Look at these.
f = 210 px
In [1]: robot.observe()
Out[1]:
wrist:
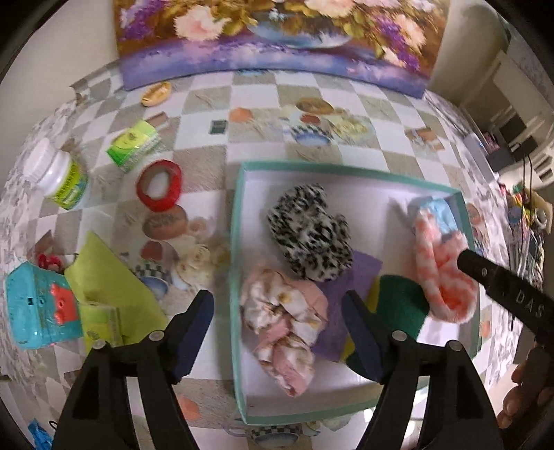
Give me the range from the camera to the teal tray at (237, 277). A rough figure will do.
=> roughly 16 cm
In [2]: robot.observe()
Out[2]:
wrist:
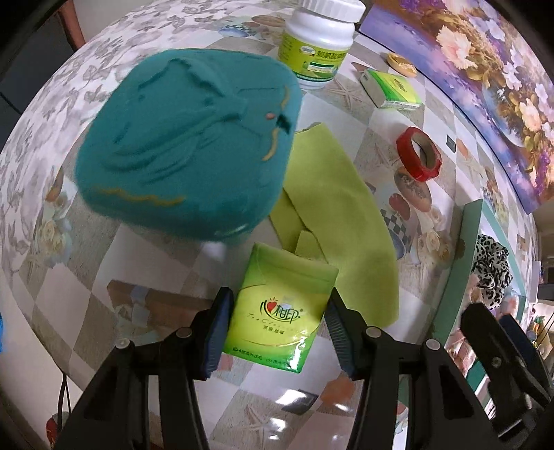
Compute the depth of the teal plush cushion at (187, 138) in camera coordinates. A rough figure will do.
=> roughly 5 cm
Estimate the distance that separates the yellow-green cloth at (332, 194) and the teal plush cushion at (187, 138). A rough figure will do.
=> roughly 11 cm
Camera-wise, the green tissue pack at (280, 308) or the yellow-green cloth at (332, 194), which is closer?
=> the green tissue pack
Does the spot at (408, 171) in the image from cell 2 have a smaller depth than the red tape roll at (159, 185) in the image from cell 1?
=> yes
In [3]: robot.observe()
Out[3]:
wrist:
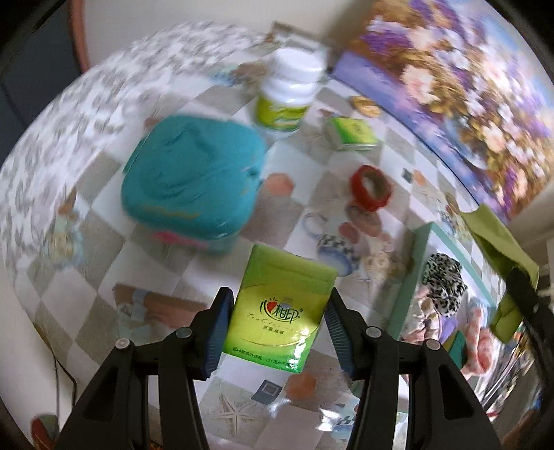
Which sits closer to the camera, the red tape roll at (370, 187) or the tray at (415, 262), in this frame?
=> the tray
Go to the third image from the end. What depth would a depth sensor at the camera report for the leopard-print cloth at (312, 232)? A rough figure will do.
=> roughly 15 cm
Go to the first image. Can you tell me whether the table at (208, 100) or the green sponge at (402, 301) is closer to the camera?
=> the green sponge
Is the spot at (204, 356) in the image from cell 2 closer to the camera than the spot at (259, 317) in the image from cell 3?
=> yes
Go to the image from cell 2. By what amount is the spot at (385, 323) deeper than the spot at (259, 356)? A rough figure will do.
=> roughly 5 cm
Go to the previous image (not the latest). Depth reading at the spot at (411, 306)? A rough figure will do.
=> roughly 15 cm
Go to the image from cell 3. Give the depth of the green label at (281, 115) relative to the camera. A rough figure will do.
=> roughly 19 cm
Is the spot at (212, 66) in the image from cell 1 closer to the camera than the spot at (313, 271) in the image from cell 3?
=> no
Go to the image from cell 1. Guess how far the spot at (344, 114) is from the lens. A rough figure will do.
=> roughly 25 cm
